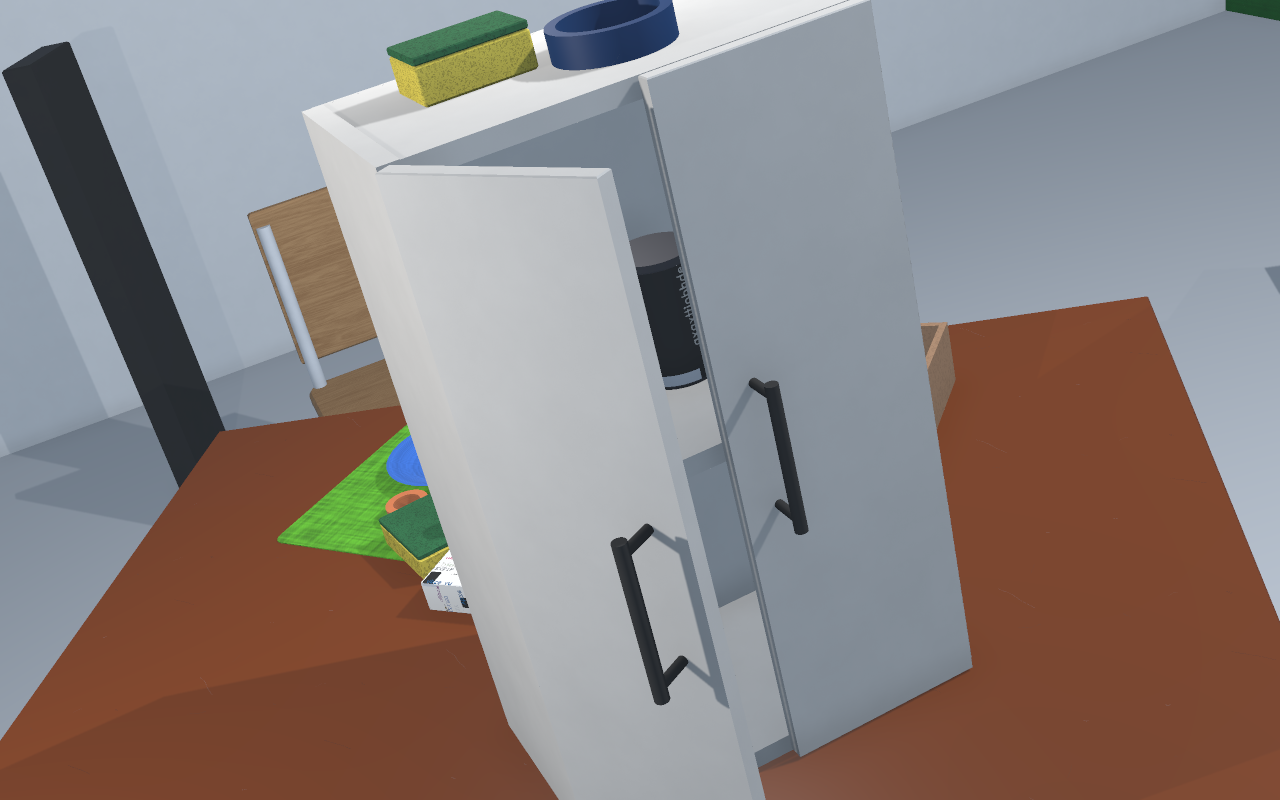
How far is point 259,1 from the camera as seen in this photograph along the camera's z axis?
13.702 feet

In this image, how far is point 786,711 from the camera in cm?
124.2

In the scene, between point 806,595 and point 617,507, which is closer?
point 617,507

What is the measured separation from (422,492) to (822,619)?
68.0cm

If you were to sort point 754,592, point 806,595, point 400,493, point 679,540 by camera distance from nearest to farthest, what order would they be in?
point 679,540 < point 806,595 < point 754,592 < point 400,493

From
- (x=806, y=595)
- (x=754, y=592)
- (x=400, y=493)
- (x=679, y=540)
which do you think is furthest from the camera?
(x=400, y=493)

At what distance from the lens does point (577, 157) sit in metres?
1.221

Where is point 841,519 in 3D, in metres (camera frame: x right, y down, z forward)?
(0.158, 0.093, 1.187)

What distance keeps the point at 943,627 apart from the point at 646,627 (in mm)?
401

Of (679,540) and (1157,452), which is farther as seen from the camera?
(1157,452)

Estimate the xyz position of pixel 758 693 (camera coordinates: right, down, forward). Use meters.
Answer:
(0.103, 0.255, 1.317)

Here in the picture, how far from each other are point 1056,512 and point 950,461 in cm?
15.3

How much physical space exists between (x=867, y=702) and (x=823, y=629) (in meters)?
0.094

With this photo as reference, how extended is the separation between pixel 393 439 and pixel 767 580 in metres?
0.875

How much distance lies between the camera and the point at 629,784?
1124mm

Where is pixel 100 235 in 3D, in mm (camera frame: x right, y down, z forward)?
(-1271, -388, 3576)

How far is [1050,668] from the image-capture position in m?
1.286

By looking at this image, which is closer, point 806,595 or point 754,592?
point 806,595

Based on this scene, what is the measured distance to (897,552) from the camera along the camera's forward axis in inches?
48.18

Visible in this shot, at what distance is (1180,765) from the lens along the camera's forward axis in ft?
3.798

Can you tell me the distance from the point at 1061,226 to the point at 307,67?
2.144m

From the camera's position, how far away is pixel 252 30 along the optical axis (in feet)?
13.769

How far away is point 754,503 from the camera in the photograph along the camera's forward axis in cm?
114.5
